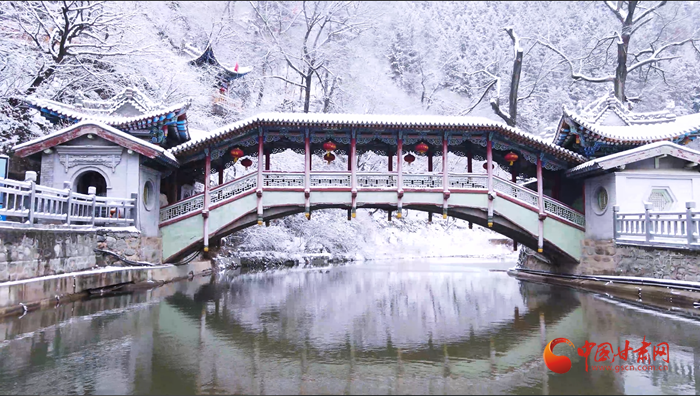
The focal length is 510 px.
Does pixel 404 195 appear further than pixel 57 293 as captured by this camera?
Yes

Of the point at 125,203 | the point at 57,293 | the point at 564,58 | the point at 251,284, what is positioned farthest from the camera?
the point at 564,58

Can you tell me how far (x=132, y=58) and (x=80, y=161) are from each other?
10.5 m

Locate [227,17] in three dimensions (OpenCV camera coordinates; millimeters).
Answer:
(-8916, -13137, 37156)

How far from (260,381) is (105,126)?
34.0 ft

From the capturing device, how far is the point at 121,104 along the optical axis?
15.5m

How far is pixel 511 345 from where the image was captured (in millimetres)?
7418

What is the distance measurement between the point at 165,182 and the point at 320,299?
7484 mm

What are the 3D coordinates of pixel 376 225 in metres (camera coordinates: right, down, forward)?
(2.02, 2.10, 38.94)

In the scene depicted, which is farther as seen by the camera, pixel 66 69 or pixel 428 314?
pixel 66 69

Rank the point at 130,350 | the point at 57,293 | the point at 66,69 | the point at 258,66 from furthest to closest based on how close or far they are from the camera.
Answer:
1. the point at 258,66
2. the point at 66,69
3. the point at 57,293
4. the point at 130,350

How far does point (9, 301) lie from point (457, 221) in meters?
37.6

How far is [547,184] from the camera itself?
60.8 feet

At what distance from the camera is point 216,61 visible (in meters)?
30.7

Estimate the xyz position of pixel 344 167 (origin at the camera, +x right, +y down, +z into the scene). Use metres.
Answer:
(-0.36, -1.98, 33.09)

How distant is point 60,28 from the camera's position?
18.7 metres

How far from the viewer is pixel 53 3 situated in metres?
21.9

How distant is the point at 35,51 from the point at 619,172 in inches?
832

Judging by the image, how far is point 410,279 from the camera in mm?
18938

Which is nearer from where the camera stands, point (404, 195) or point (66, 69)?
point (404, 195)

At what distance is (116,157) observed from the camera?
13898 mm

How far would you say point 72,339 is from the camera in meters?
7.58

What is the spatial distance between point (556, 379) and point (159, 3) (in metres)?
40.1
